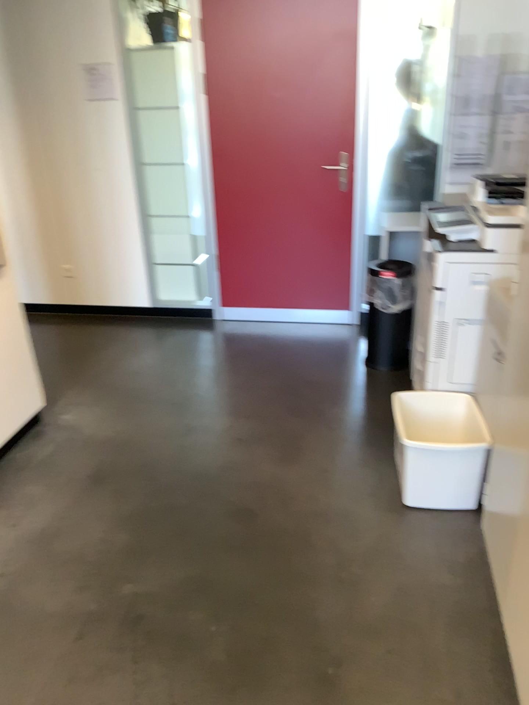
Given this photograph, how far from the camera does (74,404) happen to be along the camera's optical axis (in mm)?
3176

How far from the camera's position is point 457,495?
2254 mm

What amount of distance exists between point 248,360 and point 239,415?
26.6 inches

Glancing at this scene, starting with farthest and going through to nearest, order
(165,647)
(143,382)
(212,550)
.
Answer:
(143,382), (212,550), (165,647)

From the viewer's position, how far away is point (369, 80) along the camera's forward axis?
3.56m

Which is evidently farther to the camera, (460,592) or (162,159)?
(162,159)

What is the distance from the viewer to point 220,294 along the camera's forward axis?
168 inches

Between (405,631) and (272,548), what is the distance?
0.55 meters

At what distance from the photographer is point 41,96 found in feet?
12.9

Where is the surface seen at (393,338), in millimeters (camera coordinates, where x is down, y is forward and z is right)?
(-35, 3365, 749)

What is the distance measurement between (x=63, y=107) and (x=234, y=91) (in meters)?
1.18

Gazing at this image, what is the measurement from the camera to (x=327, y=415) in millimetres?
3016

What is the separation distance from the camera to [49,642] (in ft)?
5.91

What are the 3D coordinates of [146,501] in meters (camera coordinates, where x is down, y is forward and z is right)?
(0.64, 2.42, -0.48)

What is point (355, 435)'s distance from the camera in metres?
2.83

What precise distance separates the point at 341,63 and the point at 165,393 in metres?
2.22

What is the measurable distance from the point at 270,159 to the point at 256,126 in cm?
22

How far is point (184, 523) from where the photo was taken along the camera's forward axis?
2.29 metres

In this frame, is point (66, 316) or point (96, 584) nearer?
point (96, 584)

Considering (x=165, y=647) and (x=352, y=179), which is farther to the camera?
(x=352, y=179)

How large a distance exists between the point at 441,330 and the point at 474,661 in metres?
1.27

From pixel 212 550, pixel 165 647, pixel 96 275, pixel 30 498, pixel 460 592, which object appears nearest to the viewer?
pixel 165 647

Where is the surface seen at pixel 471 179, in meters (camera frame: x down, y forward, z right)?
(-0.99, 3.51, 1.24)
